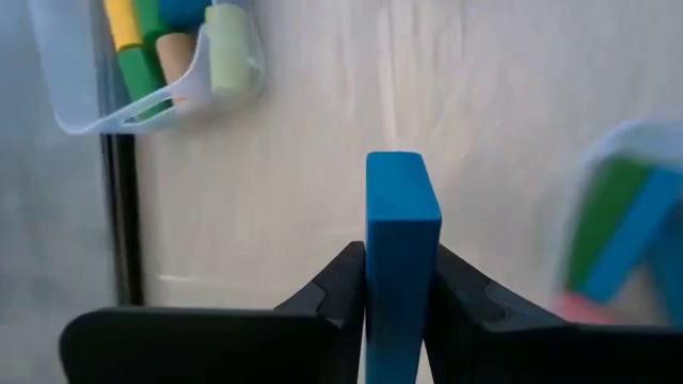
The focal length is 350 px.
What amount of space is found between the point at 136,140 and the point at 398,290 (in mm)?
336

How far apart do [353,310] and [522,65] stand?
0.666 ft

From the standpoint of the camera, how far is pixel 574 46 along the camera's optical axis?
19.5cm

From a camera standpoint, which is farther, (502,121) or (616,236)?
(502,121)

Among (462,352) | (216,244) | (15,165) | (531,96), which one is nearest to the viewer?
(462,352)

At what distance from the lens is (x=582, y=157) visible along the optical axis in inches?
7.77

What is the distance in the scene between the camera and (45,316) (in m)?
0.406

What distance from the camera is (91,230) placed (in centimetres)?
35.9

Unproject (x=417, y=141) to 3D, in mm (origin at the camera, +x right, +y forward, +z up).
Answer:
(49, 231, 36)

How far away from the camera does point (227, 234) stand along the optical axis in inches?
11.61

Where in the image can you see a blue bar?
[402,245]

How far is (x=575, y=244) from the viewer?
0.645ft

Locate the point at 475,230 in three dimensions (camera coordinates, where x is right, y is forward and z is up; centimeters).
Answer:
(8.4, 22.1, -2.3)

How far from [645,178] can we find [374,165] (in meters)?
0.173

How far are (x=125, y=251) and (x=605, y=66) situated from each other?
396 mm

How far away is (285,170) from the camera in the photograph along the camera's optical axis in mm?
270

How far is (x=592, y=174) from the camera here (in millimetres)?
195

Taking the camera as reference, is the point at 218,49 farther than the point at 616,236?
Yes
